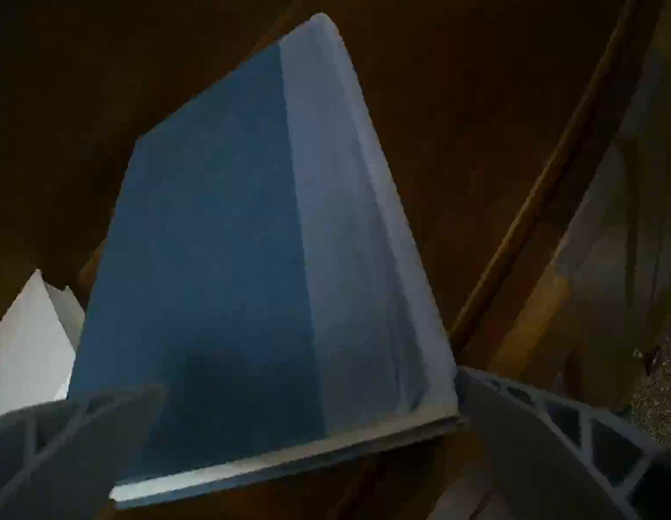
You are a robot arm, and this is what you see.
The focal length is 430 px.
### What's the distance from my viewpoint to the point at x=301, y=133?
175 mm

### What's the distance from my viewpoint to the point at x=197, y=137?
221 mm

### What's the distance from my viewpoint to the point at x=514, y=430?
86 mm

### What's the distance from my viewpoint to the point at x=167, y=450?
127 mm

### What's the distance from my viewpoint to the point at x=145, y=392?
95 mm

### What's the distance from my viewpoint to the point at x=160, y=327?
154 mm

